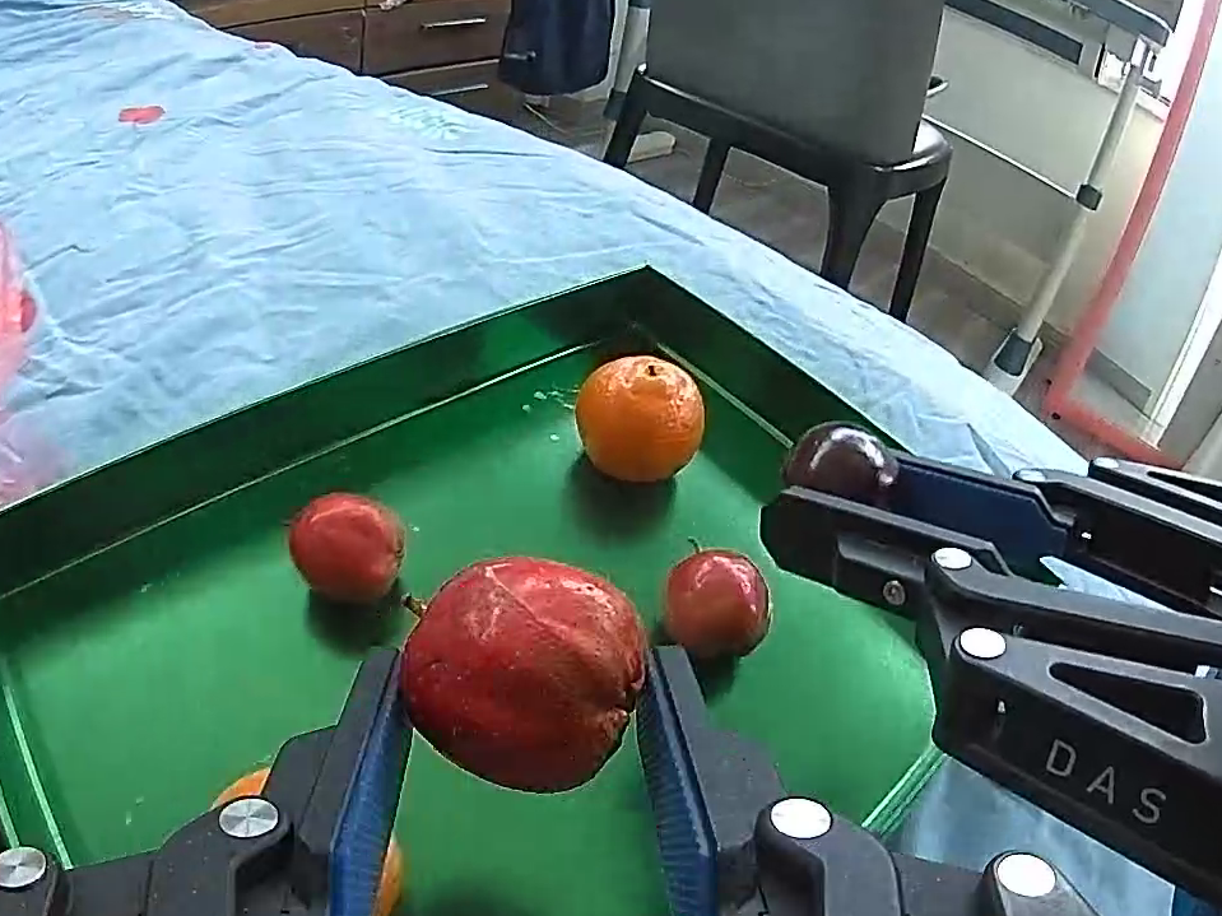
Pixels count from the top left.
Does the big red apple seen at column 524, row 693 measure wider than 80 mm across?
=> no
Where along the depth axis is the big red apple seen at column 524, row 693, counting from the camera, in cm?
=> 10.0 cm
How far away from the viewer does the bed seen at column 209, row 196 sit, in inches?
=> 16.4 in
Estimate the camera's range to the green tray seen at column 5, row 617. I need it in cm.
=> 21.0 cm
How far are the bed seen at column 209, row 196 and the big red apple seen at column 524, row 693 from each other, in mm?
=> 412 mm
